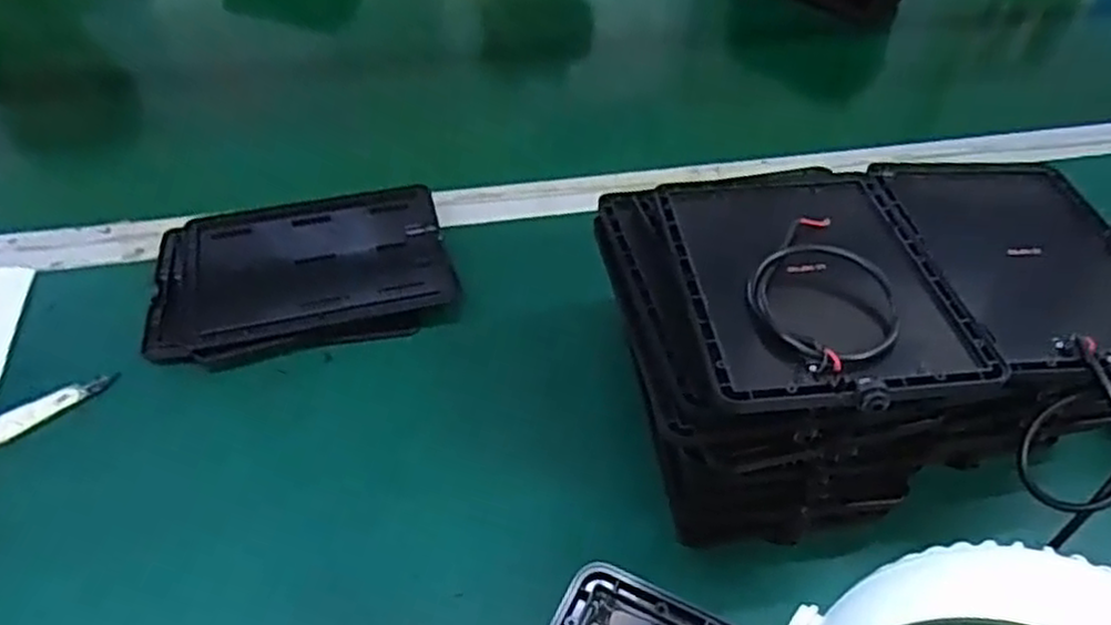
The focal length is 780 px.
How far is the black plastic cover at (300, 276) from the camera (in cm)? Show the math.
Edge pixels: (144, 326), (457, 276)
Real size ~ 20.8 cm
Size in pixels = sqrt((457 - 144)**2 + (326 - 276)**2) = 317 px
Depth = focal length * real size / size in pixels = 780 * 20.8 / 317 = 51.2 cm
